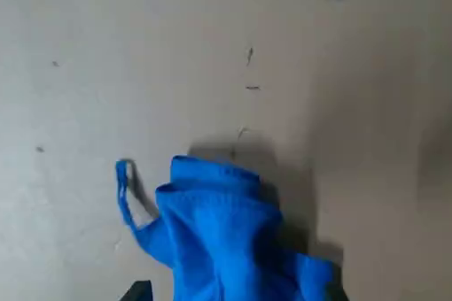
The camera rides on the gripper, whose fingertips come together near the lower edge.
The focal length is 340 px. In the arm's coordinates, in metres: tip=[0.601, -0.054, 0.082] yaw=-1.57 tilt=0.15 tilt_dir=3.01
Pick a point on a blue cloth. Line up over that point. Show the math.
Blue cloth: pixel (231, 266)
Spot straight below the gripper: (245, 246)
Error right in the picture ≈ -0.009 m
Error up in the picture ≈ -0.015 m
Picture right, in the arm's axes = (cos(yaw), sin(yaw)) = (cos(-1.57), sin(-1.57)) = (0.001, -1.000)
Picture up, in the arm's axes = (-sin(yaw), cos(yaw)) = (1.000, 0.001)
Move = error right × picture right + error up × picture up = -0.009 × (0.001, -1.000) + (-0.015) × (1.000, 0.001) = (-0.015, 0.009) m
Goal = tip + move = (0.601, -0.054) + (-0.015, 0.009) = (0.586, -0.045) m
Length of the move = √((-0.015)² + 0.009²) = 0.017 m
Lined up before the move (within 0.02 m)? 0.017 < 0.02, so yes
